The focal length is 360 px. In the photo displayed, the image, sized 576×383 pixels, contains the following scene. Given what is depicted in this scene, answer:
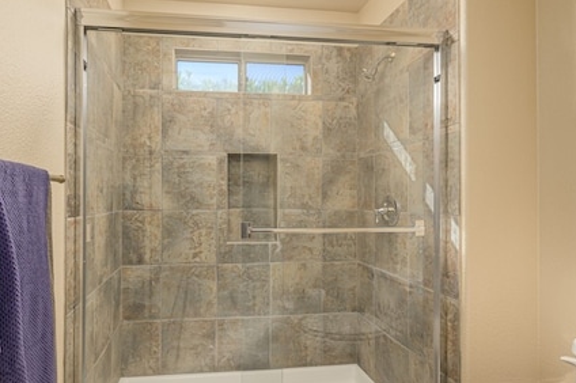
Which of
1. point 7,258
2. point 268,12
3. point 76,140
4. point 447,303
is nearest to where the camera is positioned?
point 7,258

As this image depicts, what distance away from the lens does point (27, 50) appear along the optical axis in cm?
92

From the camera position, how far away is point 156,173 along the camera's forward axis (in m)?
1.75

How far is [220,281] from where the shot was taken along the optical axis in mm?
1727

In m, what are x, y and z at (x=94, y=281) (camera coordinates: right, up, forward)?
(-0.85, -0.40, 1.44)

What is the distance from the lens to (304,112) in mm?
1735

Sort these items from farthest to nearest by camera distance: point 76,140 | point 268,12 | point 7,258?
1. point 268,12
2. point 76,140
3. point 7,258

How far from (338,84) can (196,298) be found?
1.29 m

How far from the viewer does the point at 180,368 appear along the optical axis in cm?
189

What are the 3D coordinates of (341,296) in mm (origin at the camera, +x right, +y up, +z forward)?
(258, -535, 1851)

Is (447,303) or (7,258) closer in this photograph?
(7,258)

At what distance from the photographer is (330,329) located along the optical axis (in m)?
1.85

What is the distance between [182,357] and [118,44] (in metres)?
1.64

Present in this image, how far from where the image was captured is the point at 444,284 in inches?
64.5

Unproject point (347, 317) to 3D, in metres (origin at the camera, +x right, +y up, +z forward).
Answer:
(0.29, -0.64, 1.86)

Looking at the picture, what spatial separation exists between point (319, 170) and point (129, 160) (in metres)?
0.96

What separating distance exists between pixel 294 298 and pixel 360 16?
72.0 inches

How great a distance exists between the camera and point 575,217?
1.45m

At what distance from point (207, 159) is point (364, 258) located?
3.00 feet

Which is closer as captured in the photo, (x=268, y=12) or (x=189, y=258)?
(x=189, y=258)

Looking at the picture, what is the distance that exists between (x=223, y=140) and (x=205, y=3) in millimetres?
1041

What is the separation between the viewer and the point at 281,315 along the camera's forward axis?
1.76 meters
